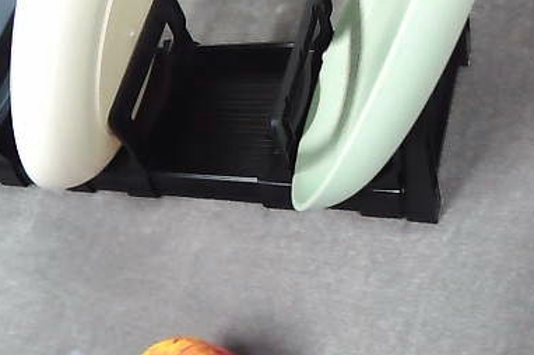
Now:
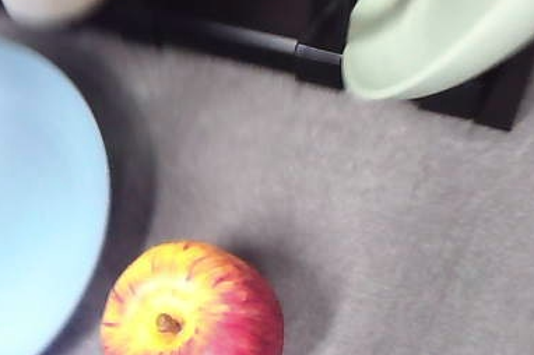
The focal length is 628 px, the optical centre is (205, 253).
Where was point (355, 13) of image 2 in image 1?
[300, 151]
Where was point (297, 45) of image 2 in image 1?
[257, 181]
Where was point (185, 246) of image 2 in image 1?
[175, 340]
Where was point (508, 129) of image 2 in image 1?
[435, 221]
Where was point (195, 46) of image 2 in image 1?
[183, 192]
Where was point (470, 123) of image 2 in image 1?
[404, 221]
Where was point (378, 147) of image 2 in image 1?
[334, 249]
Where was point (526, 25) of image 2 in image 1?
[377, 144]
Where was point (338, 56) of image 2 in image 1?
[289, 184]
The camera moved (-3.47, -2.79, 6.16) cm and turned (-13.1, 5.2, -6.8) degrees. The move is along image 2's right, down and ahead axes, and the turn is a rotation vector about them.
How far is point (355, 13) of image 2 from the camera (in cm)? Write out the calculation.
In image 1: (300, 151)
Lens distortion: small
With the camera's turn undone = (300, 151) rotated by (13.1, -5.2, 6.8) degrees = (267, 7)
Parallax in x = 267 − 355 = -88 px
Pixels from centre = 267 − 205 = 62 px
Depth = (focal length × move right − pixels from centre × move ahead) / parallax = (628 × (-3.47) − 62 × 6.16) / (-88) = (-2179.16 − 381.92) / (-88) = -2561.08 / (-88) = 29.1 cm
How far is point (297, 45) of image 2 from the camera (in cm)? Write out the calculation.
In image 1: (257, 181)
Lens distortion: small
With the camera's turn undone = (257, 181) rotated by (13.1, -5.2, 6.8) degrees = (218, 33)
Parallax in x = 218 − 297 = -79 px
Pixels from centre = 218 − 205 = 13 px
Depth = (focal length × move right − pixels from centre × move ahead) / parallax = (628 × (-3.47) − 13 × 6.16) / (-79) = (-2179.16 − 80.08) / (-79) = -2259.24 / (-79) = 28.6 cm
